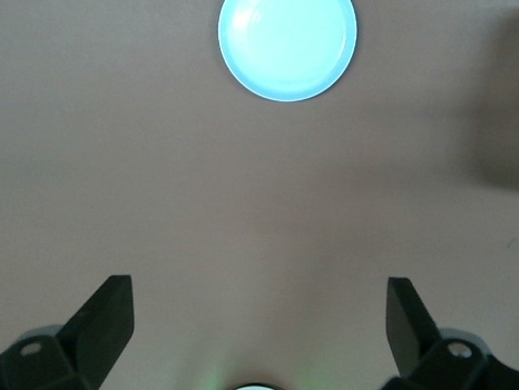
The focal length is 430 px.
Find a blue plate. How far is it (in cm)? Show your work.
Location: (286, 22)
Endpoints: (218, 30), (355, 30)
Apparent size = 355 - 218 = 137 px
Actual size ≈ 18.5 cm
Distance from the camera = focal length × actual size / apparent size = 430 × 18.5 / 137 = 58.1 cm
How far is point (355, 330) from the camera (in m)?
0.684
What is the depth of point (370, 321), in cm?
68.0
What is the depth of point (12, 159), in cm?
64.8
